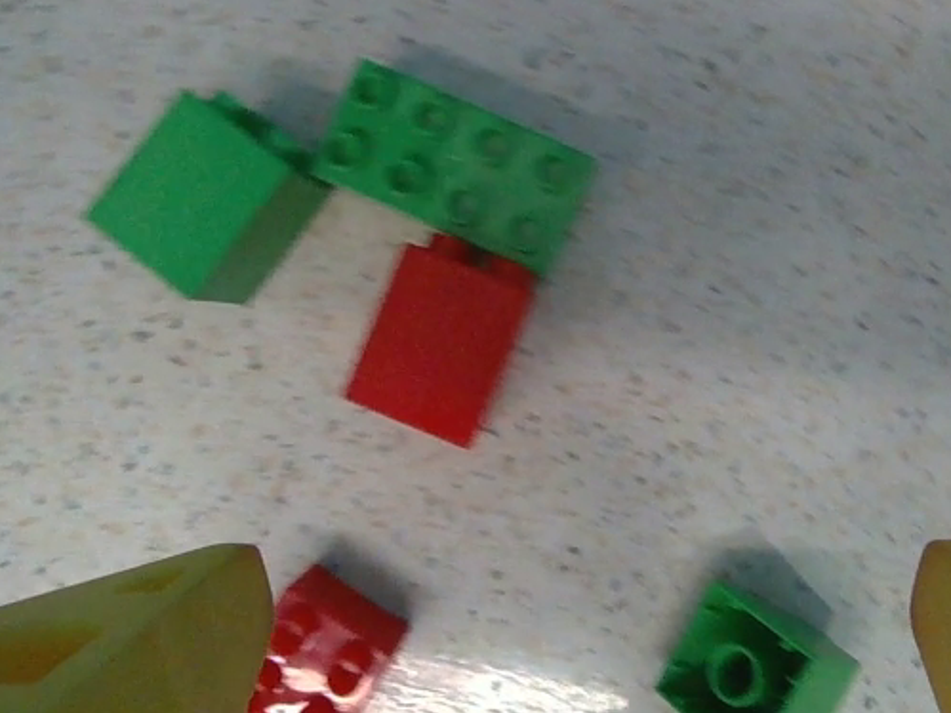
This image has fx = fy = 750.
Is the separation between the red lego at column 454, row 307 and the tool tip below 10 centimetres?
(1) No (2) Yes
2
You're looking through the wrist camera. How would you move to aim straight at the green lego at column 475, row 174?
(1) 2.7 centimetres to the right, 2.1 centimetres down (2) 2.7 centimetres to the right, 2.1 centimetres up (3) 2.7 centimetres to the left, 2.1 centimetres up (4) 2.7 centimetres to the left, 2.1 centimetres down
3
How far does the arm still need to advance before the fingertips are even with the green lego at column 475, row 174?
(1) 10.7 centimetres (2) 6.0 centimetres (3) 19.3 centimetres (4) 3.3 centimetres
1
